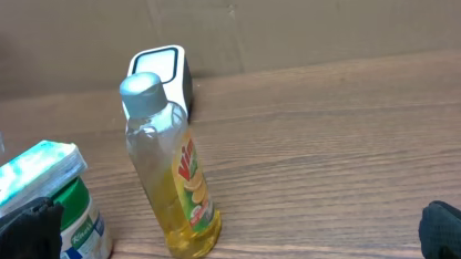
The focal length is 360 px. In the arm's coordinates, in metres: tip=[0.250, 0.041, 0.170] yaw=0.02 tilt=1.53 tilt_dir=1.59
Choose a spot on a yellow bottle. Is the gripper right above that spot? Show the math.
Yellow bottle: pixel (160, 144)
Going straight down, the gripper lands: below the picture
Offset right in the picture ≈ -0.083 m
Offset up in the picture ≈ 0.152 m
Picture right, in the arm's axes = (cos(yaw), sin(yaw)) = (cos(0.02), sin(0.02)) = (1.000, 0.020)
Picture up, in the arm's axes = (-sin(yaw), cos(yaw)) = (-0.020, 1.000)
Move = offset right * picture right + offset up * picture up = -0.083 * (1.000, 0.020) + 0.152 * (-0.020, 1.000) = (-0.086, 0.150) m
Goal = tip + move = (0.250, 0.041) + (-0.086, 0.150) = (0.164, 0.191) m
Length of the move = sqrt((-0.086)^2 + 0.150^2) = 0.173 m
Lined up (within 0.02 m)? 0.173 >= 0.02, so no
